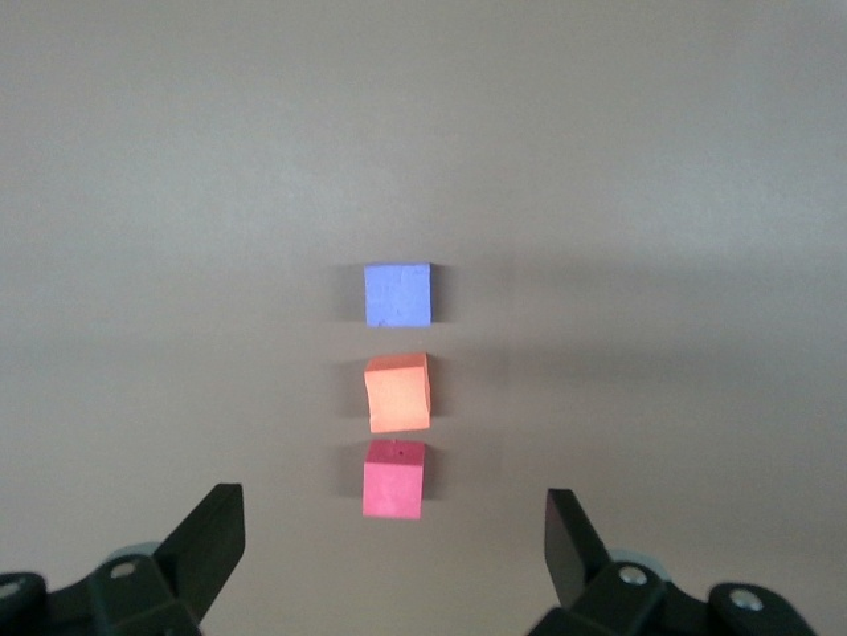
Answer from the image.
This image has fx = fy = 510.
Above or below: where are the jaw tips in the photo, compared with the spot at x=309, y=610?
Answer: above
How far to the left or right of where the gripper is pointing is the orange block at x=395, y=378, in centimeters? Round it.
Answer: 2 cm to the left
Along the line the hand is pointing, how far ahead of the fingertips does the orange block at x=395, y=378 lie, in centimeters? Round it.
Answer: 34 cm
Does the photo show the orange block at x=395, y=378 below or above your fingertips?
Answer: above
